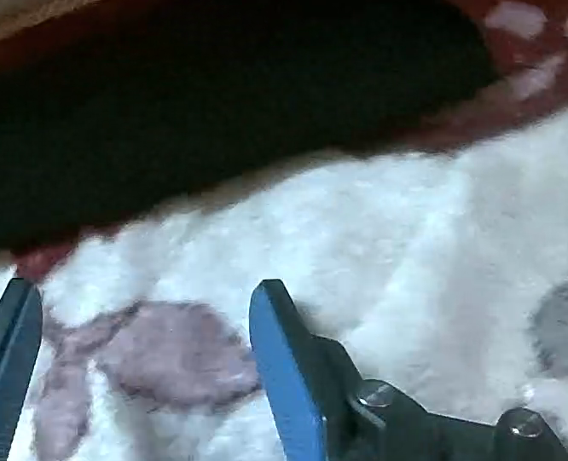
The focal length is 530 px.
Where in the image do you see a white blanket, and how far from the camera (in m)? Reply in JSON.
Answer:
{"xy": [431, 280], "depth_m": 0.125}

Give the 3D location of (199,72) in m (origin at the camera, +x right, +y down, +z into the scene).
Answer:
(-0.028, -0.053, 0.171)

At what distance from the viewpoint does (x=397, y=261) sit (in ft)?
0.426

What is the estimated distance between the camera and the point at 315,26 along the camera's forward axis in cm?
16.7

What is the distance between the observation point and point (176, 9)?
0.637 ft

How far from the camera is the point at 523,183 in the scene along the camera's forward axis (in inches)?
5.16

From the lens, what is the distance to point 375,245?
133 millimetres

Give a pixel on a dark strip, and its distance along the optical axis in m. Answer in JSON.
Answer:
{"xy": [133, 101], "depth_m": 0.173}

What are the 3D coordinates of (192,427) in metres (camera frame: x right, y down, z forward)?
(-0.020, 0.048, 0.122)

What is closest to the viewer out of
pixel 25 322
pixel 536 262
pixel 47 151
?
pixel 25 322

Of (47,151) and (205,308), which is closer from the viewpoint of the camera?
(205,308)

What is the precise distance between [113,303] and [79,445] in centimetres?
4.3

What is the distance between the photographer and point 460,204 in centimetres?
13.3

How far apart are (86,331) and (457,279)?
0.102 meters

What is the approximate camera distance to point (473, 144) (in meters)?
0.141

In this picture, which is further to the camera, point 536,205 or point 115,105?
point 115,105

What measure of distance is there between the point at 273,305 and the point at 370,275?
0.098 ft

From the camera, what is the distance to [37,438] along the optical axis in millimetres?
130

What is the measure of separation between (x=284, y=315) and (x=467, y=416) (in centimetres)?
4.9
